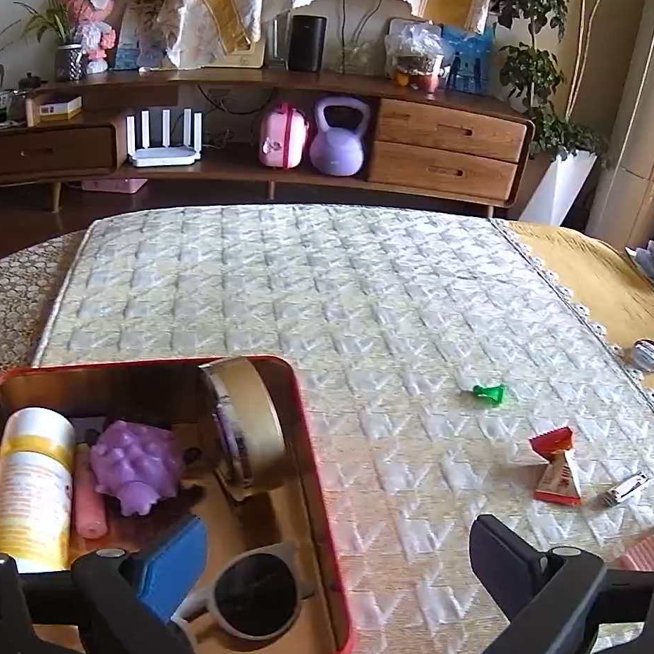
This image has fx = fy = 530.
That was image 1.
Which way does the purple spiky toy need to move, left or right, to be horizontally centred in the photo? Right.
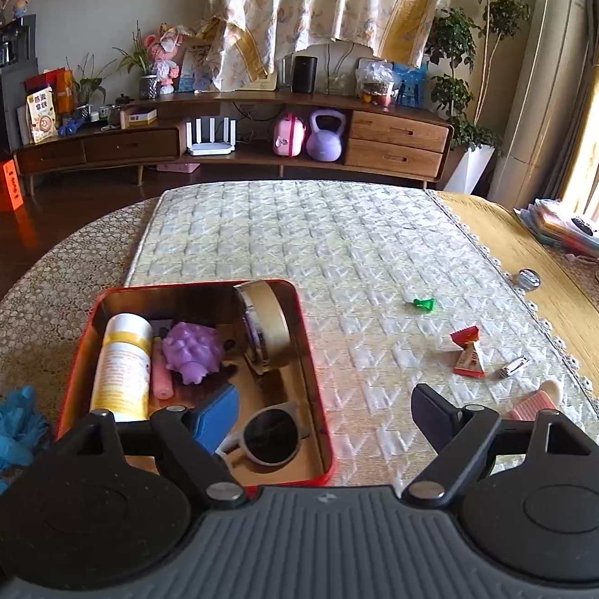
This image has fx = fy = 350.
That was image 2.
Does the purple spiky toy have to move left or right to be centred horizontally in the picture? Right.
